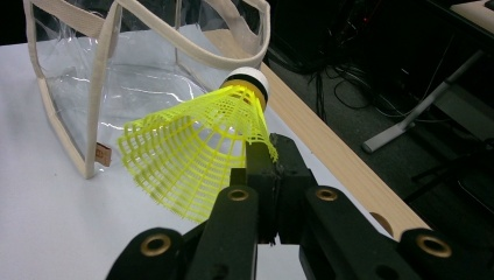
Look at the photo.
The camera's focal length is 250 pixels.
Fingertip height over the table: 222 mm
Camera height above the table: 306 mm
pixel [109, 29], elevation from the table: 178 mm
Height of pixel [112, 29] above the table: 177 mm
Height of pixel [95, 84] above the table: 130 mm
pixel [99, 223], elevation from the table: 0 mm
